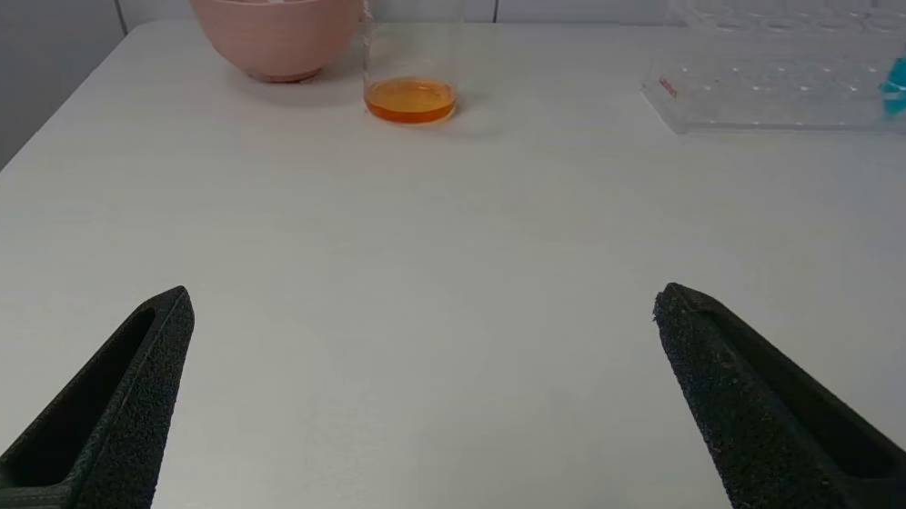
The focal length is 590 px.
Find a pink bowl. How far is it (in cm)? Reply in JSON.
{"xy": [277, 36], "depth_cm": 45.7}
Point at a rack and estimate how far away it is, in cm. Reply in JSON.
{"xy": [796, 86], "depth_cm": 44.3}
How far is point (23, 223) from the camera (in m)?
0.363
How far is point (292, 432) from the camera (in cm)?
25.4
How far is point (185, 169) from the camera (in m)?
0.407
